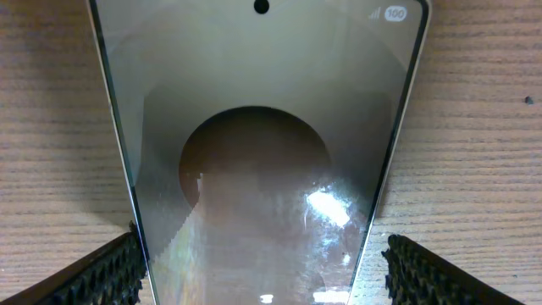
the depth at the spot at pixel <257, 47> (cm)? roughly 7.1 centimeters
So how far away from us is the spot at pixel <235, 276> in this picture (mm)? roughly 111 millimeters
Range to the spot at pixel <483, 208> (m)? roughly 0.103 meters
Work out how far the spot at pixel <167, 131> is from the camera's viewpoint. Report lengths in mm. roughly 81 millimeters
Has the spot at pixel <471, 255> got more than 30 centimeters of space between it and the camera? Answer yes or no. no
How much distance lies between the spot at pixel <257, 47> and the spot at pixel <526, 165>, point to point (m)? roughly 0.101 meters
